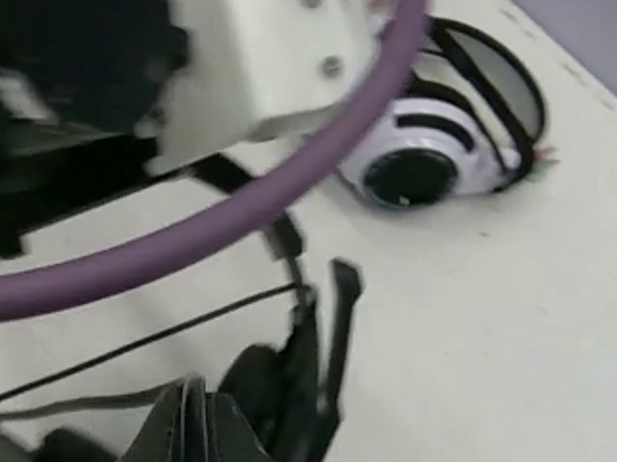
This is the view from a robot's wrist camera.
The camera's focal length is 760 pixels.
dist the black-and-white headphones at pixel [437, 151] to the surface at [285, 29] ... 33.2 centimetres
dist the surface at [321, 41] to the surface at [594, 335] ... 44.5 centimetres
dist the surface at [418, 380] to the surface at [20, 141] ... 42.2 centimetres
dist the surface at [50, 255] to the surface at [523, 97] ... 39.0 centimetres
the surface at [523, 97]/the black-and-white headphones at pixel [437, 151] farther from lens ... The surface at [523, 97]
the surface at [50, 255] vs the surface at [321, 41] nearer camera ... The surface at [321, 41]
